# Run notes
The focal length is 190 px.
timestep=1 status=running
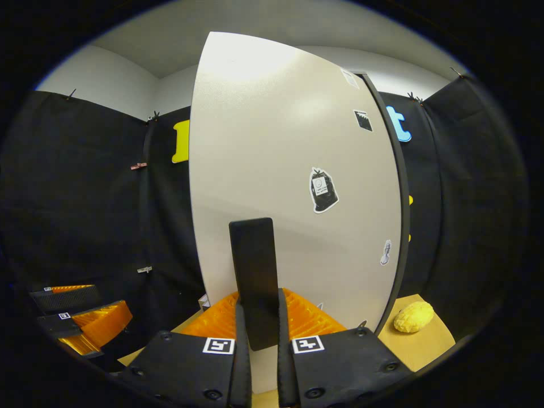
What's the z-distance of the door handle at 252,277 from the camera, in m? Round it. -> I'd estimate 0.12m.
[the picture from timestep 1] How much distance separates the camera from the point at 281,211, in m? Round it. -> It's roughly 0.17m from the lens.
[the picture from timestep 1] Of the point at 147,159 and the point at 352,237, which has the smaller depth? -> the point at 352,237
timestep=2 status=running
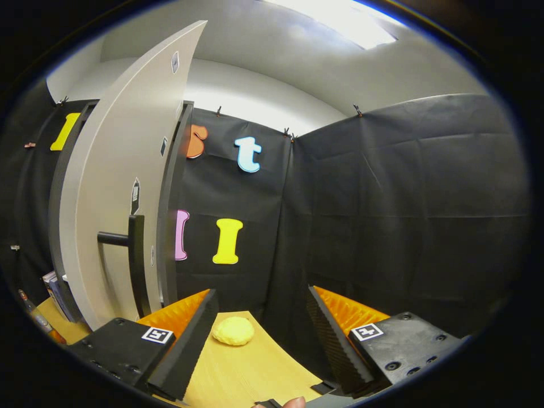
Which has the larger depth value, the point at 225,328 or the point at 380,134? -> My answer is the point at 380,134.
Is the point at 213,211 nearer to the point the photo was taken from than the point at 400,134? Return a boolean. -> false
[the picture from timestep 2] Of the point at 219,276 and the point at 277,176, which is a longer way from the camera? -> The point at 277,176 lies farther out.
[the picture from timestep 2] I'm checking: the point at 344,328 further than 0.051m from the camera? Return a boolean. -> true
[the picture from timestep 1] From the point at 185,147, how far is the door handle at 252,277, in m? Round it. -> Roughly 0.98m in a straight line.
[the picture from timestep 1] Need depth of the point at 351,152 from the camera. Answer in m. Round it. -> Roughly 0.22m from the viewpoint.
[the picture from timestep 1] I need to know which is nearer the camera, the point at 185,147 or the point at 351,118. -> The point at 351,118 is closest.
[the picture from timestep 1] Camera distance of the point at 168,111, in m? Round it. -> Maybe 0.90m.
